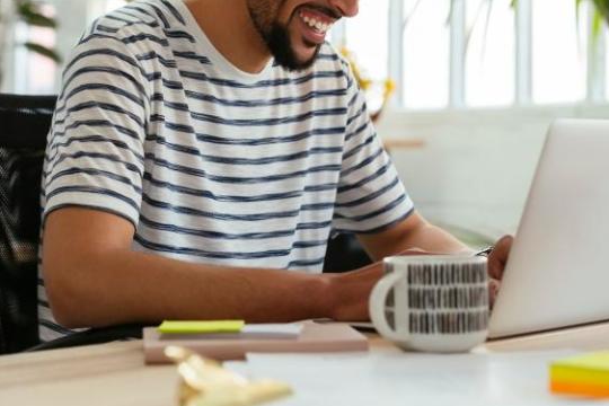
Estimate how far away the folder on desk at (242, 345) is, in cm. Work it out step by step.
Edges: (143, 347), (367, 337)
True size ≈ 19.2 cm
Apparent size = √((367 − 143)² + (347 − 337)²) = 224 px
Focal length ≈ 1330 px
Depth = focal length × true size ÷ apparent size = 1330 × 19.2 ÷ 224 = 114.0 cm
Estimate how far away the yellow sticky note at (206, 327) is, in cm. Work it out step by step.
Edges: (157, 327), (244, 327)
True size ≈ 7.7 cm
Apparent size = 244 − 157 = 87 px
Depth = focal length × true size ÷ apparent size = 1330 × 7.7 ÷ 87 = 117.7 cm
